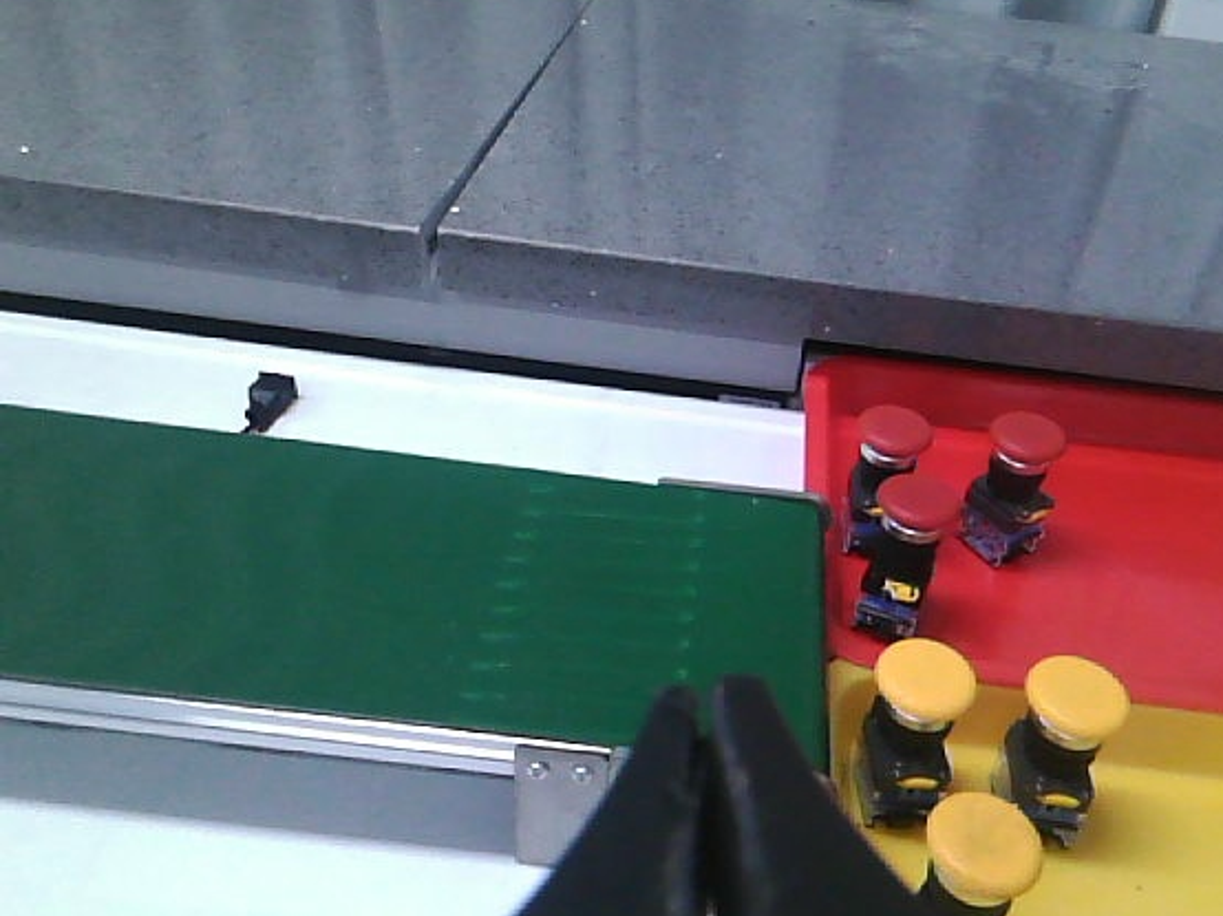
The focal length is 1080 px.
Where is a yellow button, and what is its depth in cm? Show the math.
Location: (983, 844)
Opposite edges: (928, 848), (1040, 848)
Span in the image = 1040 - 928 = 112 px
Actual span ≈ 3.6 cm
Distance = focal length × actual span / span in the image = 1080 × 3.6 / 112 = 34.7 cm
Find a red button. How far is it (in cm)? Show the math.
Location: (895, 431)
Opposite edges: (862, 431), (932, 431)
Span in the image = 932 - 862 = 70 px
Actual span ≈ 3.5 cm
Distance = focal length × actual span / span in the image = 1080 × 3.5 / 70 = 54.0 cm
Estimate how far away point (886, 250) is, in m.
0.650
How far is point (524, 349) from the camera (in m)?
0.675
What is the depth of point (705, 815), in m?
0.090
